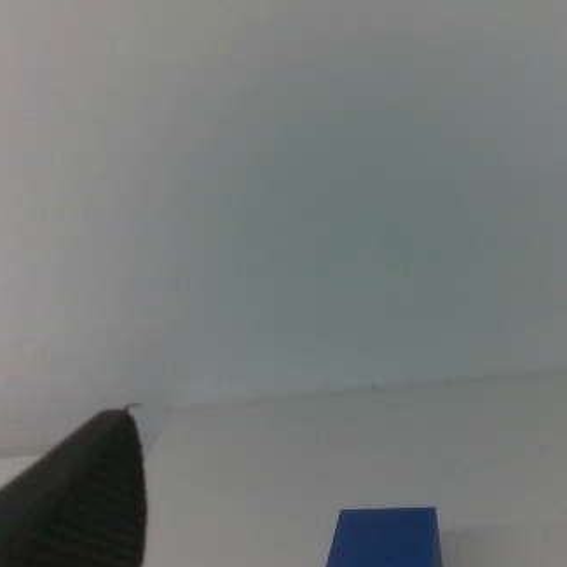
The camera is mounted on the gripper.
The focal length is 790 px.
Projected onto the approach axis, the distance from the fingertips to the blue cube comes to 208 millimeters.
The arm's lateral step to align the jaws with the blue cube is 10 millimeters to the right.
